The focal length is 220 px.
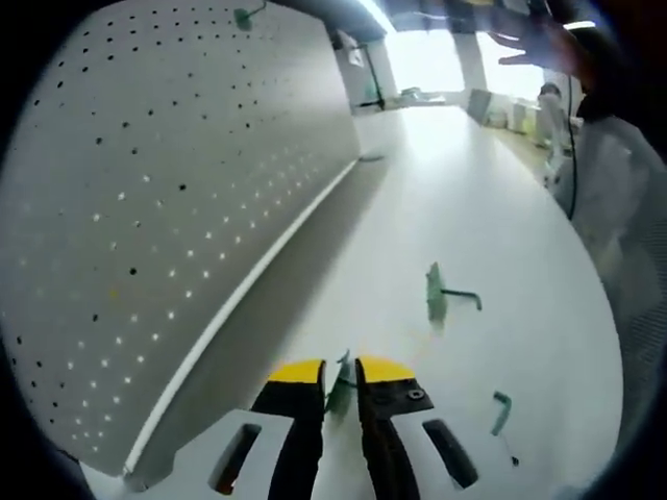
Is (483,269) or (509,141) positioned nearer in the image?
(483,269)

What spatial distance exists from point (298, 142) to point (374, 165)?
19.9cm

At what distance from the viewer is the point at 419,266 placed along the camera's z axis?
0.19 meters

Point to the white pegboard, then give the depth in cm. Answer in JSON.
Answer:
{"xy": [156, 208], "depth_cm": 12.9}

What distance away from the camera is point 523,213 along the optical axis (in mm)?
200

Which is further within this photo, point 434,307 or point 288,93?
point 288,93

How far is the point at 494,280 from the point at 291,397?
173 millimetres

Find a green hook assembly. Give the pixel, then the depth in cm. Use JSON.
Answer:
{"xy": [436, 295], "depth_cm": 15.9}

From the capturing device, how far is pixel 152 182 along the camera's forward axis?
0.398 feet

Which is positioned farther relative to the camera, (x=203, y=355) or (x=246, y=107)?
(x=246, y=107)

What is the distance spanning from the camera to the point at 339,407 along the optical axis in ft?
0.37

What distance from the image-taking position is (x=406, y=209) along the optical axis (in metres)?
0.27

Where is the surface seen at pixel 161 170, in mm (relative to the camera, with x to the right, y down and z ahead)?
(-140, -68, 126)

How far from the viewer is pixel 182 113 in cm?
12.8

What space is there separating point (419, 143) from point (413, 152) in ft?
0.32

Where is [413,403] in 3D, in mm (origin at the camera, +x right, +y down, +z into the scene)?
(27, 52, 62)

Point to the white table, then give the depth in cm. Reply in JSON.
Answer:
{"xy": [459, 188], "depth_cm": 27.9}

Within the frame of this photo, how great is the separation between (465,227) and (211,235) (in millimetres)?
258

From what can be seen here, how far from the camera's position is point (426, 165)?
0.37 metres

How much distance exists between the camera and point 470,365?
0.11m
